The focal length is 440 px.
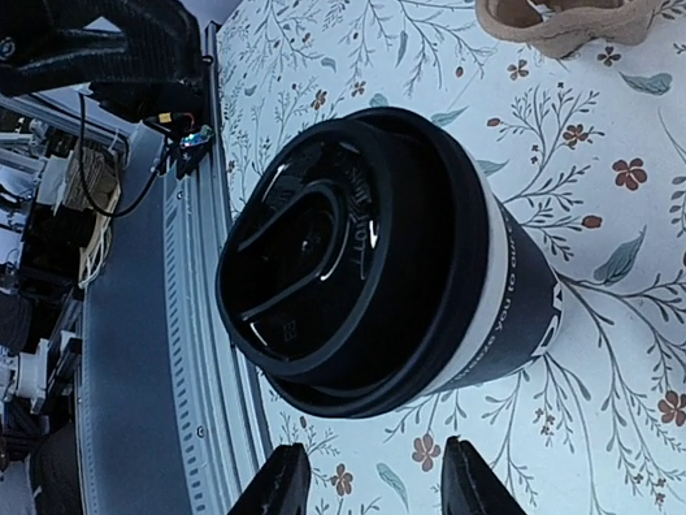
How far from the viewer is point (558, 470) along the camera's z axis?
16.2 cm

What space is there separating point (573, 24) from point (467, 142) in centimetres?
9.7

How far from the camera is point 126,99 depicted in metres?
0.456

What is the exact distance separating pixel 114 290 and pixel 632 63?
0.675 metres

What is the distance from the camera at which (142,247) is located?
0.564m

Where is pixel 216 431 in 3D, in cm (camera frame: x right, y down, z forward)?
(-10.7, 14.5, 34.3)

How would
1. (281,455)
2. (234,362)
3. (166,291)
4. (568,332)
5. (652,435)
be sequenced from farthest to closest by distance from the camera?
(166,291) → (234,362) → (568,332) → (652,435) → (281,455)

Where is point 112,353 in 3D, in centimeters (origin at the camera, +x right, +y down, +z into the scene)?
(-33.1, 13.9, 57.0)

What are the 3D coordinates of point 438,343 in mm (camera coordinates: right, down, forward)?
(20, 18, 91)

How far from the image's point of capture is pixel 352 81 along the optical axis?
328mm

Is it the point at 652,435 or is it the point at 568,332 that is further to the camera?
the point at 568,332

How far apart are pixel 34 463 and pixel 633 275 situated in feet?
3.801

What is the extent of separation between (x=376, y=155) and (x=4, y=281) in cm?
309.4

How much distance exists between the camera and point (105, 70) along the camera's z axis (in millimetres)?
90

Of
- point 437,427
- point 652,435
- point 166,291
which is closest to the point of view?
point 652,435

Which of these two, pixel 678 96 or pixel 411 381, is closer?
pixel 411 381

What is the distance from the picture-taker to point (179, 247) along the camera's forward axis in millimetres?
469

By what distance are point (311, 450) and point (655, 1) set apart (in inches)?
11.99

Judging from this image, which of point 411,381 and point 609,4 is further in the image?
point 609,4

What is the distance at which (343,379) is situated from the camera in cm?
10.0

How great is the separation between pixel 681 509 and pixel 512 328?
11.8 centimetres

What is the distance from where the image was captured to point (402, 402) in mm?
99

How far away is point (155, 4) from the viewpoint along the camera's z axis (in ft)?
0.235
